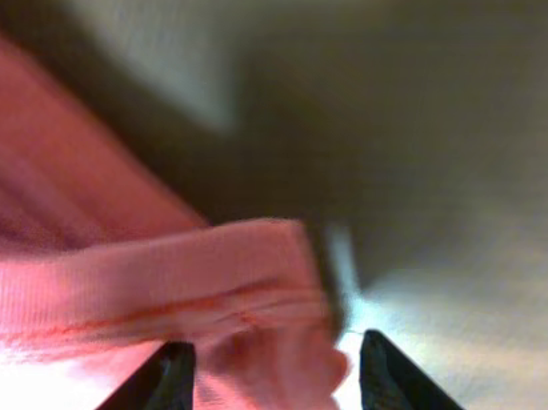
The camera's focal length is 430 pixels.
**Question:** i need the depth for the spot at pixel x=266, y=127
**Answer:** About 3.9 inches

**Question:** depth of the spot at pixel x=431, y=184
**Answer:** About 4.0 inches

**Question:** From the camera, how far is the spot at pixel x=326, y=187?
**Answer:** About 4.0 inches

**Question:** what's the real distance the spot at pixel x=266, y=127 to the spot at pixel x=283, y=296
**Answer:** About 1.6 inches

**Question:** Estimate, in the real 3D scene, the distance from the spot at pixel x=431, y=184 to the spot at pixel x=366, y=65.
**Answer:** About 1.2 inches

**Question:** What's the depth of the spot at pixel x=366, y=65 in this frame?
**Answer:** About 3.7 inches

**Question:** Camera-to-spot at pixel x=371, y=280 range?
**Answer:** About 4.3 inches

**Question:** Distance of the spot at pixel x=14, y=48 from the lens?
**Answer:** About 3.8 inches

